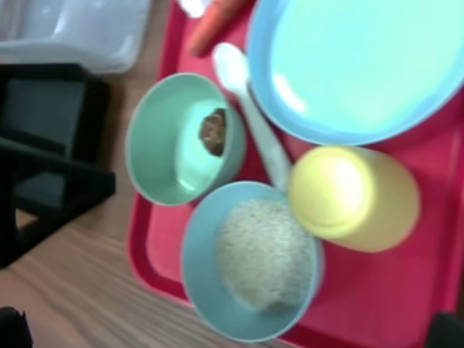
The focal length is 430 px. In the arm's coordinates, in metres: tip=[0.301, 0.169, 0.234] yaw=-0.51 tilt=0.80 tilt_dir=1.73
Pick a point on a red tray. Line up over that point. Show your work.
Red tray: pixel (383, 292)
Where the gripper would land: (413, 276)
Gap right in the picture ≈ -0.021 m
Gap up in the picture ≈ -0.012 m
Picture right, in the arm's axes = (cos(yaw), sin(yaw)) = (cos(-0.51), sin(-0.51)) = (0.873, -0.488)
Picture up, in the arm's axes = (-sin(yaw), cos(yaw)) = (0.488, 0.873)
Move = gap right · picture right + gap up · picture up = -0.021 · (0.873, -0.488) + (-0.012) · (0.488, 0.873) = (-0.024, 0.000) m
New position = tip + move = (0.301, 0.169) + (-0.024, 0.000) = (0.277, 0.169) m
Length of the move = √((-0.024)² + 0.000²) = 0.024 m
Already lined up (within 0.02 m)? 0.024 ≥ 0.02, so no
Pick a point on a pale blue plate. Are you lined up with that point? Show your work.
Pale blue plate: pixel (375, 8)
Where the gripper would land: (413, 276)
Gap right in the picture ≈ -0.013 m
Gap up in the picture ≈ 0.206 m
Picture right, in the arm's axes = (cos(yaw), sin(yaw)) = (cos(-0.51), sin(-0.51)) = (0.873, -0.488)
Picture up, in the arm's axes = (-sin(yaw), cos(yaw)) = (0.488, 0.873)
Move = gap right · picture right + gap up · picture up = -0.013 · (0.873, -0.488) + 0.206 · (0.488, 0.873) = (0.089, 0.186) m
New position = tip + move = (0.301, 0.169) + (0.089, 0.186) = (0.390, 0.355) m
Length of the move = √(0.089² + 0.186²) = 0.206 m
Lined up (within 0.02 m)? 0.206 ≥ 0.02, so no
